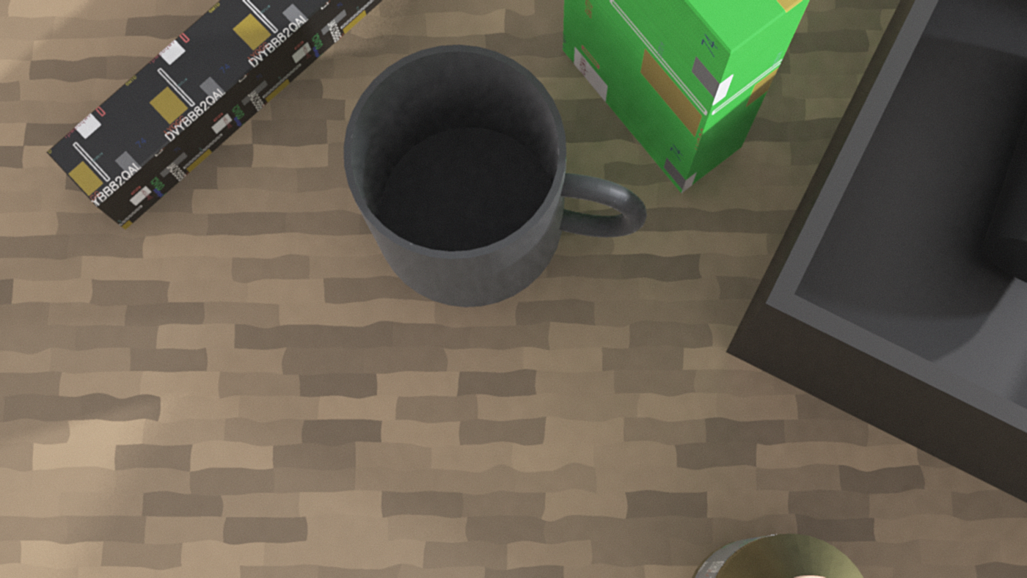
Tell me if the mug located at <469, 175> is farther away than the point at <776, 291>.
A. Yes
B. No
A. Yes
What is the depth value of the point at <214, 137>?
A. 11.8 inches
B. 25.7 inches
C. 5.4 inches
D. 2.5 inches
B. 25.7 inches
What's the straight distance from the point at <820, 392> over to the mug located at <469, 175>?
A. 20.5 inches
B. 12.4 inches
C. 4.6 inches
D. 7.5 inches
D. 7.5 inches
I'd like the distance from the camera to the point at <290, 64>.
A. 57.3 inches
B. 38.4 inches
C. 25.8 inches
C. 25.8 inches
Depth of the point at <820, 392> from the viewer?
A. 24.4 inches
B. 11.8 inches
A. 24.4 inches
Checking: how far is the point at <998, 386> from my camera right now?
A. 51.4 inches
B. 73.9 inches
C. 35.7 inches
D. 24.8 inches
D. 24.8 inches
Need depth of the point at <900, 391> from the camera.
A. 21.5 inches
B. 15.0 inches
A. 21.5 inches
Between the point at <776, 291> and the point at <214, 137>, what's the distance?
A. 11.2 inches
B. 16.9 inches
A. 11.2 inches
